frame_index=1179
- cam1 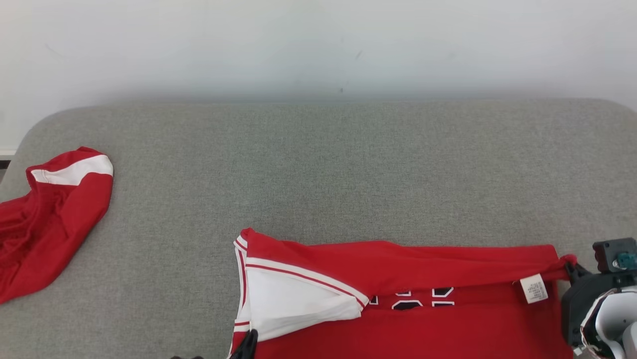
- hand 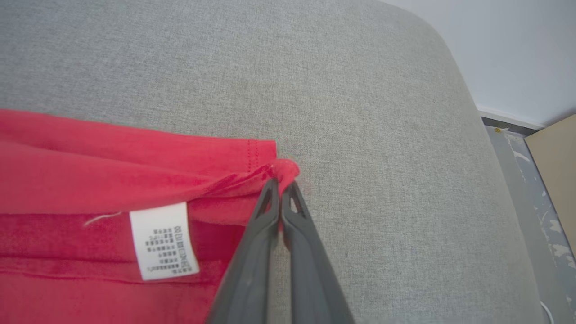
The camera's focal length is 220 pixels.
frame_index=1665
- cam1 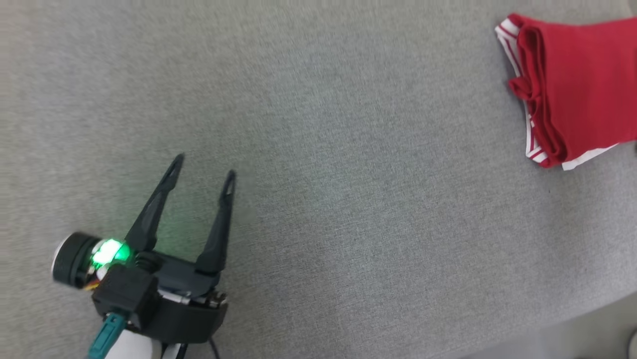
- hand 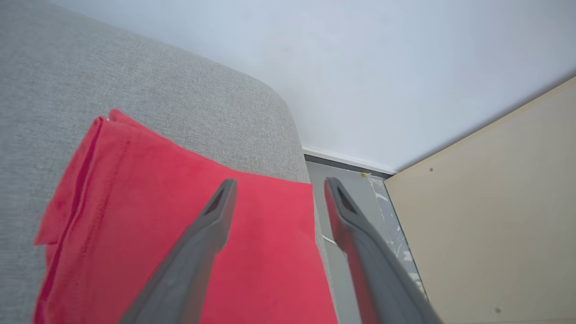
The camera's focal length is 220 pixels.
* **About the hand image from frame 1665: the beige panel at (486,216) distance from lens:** 70.2cm
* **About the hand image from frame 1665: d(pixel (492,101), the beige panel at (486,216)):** 36.5cm
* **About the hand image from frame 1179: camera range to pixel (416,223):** 17.1cm
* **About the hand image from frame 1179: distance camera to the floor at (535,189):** 73.3cm
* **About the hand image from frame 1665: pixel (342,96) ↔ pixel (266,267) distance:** 49.5cm
